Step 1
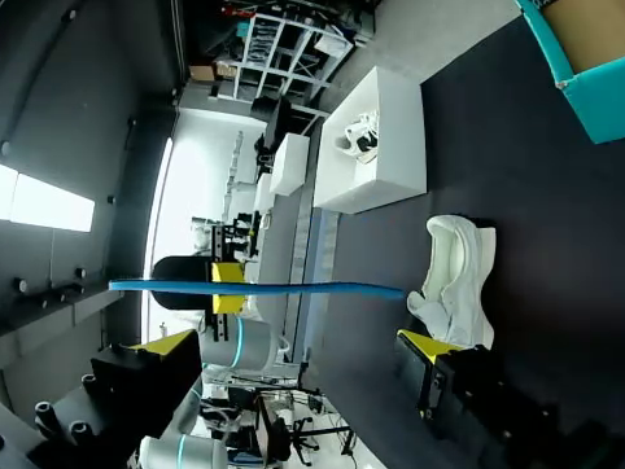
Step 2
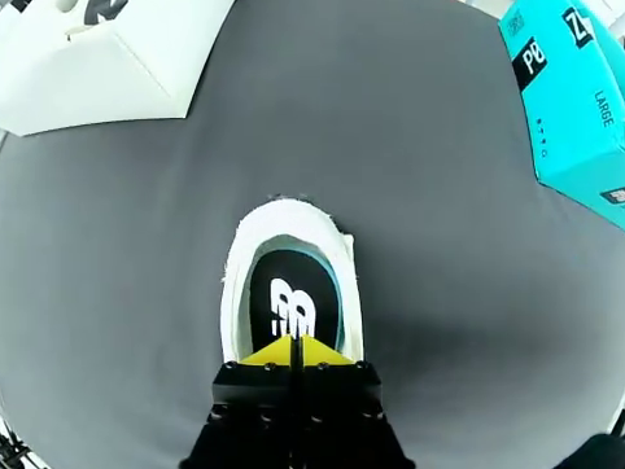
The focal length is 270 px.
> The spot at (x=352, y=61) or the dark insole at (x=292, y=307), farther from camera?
The spot at (x=352, y=61)
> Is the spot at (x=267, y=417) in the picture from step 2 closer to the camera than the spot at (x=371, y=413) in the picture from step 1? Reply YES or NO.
YES
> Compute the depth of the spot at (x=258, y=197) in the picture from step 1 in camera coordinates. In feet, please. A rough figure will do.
9 ft
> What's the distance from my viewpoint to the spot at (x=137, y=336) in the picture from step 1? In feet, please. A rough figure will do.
13 ft
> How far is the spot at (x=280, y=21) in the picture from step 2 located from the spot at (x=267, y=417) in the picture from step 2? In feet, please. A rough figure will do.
1 ft
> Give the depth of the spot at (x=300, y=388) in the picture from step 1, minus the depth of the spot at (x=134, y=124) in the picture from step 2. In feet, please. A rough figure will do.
6 ft
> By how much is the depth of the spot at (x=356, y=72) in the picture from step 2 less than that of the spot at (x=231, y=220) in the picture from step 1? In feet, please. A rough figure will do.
13 ft
